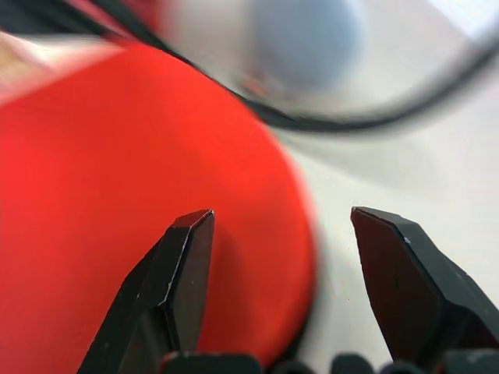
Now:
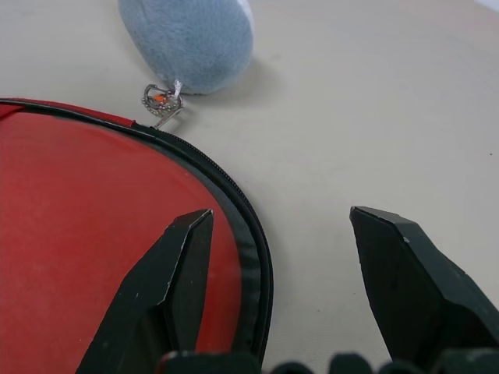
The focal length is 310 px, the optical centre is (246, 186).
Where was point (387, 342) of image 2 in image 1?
on the gripper
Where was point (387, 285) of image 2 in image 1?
on the gripper
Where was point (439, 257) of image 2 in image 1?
on the gripper
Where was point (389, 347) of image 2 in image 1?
on the gripper
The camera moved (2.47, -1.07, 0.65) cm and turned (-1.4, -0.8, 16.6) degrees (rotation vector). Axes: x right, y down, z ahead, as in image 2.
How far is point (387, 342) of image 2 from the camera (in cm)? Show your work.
Same point in image 1: it moves with the camera, so can't triangulate
Estimated depth: about 7.7 cm
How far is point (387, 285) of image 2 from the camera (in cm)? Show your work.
Same point in image 1: it moves with the camera, so can't triangulate
Estimated depth: about 7.8 cm
